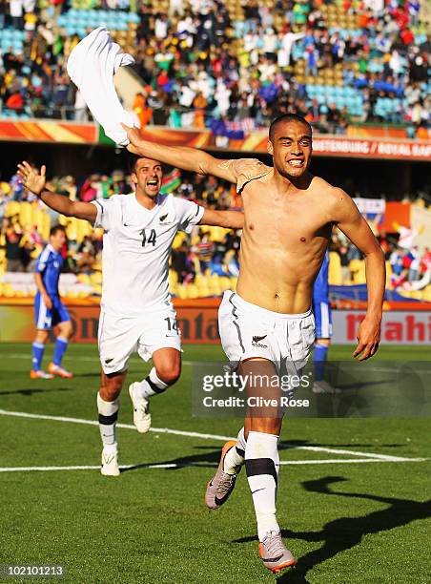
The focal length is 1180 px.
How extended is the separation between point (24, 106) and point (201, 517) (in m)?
26.3

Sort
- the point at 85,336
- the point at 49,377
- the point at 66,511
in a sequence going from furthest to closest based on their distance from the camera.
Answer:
1. the point at 85,336
2. the point at 49,377
3. the point at 66,511

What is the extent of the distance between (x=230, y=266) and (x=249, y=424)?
26.0 m

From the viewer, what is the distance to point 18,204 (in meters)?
32.8

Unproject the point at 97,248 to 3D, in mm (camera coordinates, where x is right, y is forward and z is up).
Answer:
(-3226, 32312, 1188)

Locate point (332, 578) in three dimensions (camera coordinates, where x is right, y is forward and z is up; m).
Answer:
(0.63, 6.32, -1.53)

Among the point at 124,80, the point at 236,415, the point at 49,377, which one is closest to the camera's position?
the point at 236,415

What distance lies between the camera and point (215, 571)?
6520 millimetres

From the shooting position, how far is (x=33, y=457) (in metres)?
11.2

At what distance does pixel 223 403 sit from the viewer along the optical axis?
1406cm

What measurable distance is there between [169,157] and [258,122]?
28.9m

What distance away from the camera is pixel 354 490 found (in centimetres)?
938

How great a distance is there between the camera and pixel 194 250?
33.0 m

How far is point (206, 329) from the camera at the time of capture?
2984 cm

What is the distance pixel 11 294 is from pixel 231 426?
1643 cm

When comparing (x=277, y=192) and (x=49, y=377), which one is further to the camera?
(x=49, y=377)

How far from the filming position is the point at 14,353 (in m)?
26.5

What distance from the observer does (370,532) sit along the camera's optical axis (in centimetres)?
771

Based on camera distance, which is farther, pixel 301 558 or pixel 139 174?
pixel 139 174

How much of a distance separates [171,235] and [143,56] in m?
26.8

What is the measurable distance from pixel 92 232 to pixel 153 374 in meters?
23.0

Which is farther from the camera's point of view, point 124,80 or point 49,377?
point 124,80

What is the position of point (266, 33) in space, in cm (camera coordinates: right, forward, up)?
(171, 3966, 867)
